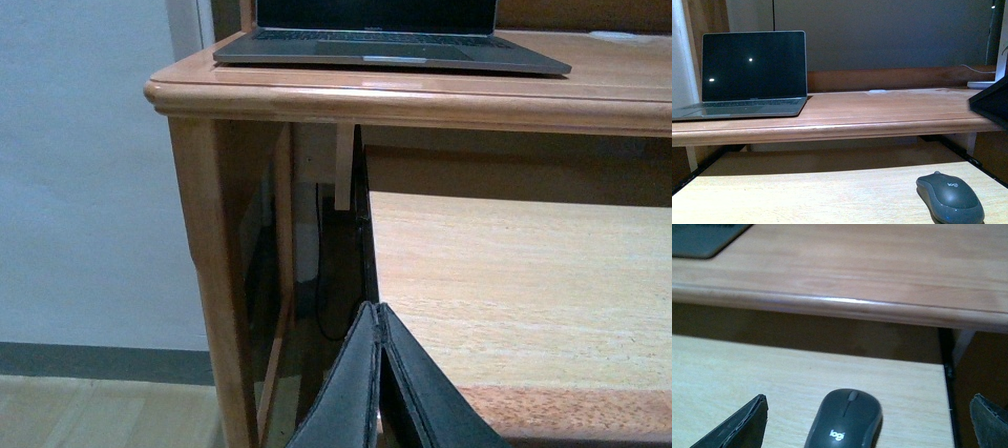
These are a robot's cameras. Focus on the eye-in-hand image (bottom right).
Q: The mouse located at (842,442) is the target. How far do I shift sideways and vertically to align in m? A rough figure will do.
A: left: 0.01 metres and down: 0.09 metres
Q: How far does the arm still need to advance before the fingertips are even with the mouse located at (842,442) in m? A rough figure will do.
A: 0.06 metres
